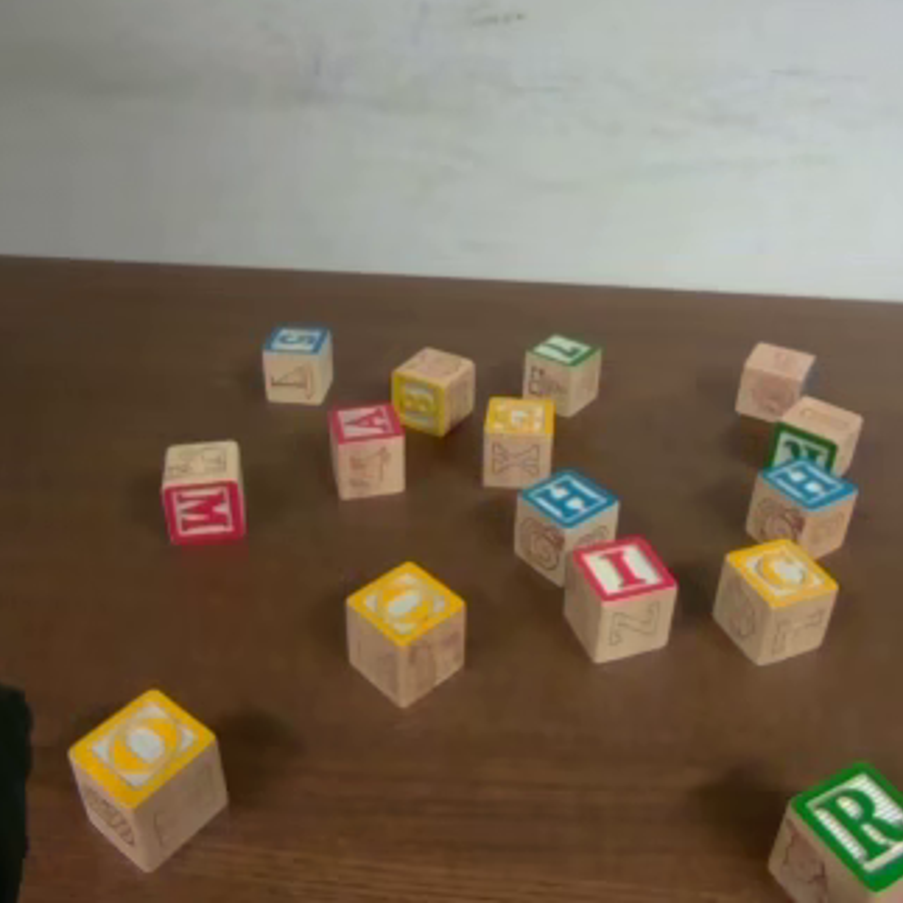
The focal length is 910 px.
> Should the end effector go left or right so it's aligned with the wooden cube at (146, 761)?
left
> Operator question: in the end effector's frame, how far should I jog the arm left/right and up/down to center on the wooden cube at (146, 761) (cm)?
9.0 cm to the left; 12.9 cm down
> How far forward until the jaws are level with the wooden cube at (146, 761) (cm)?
11.1 cm
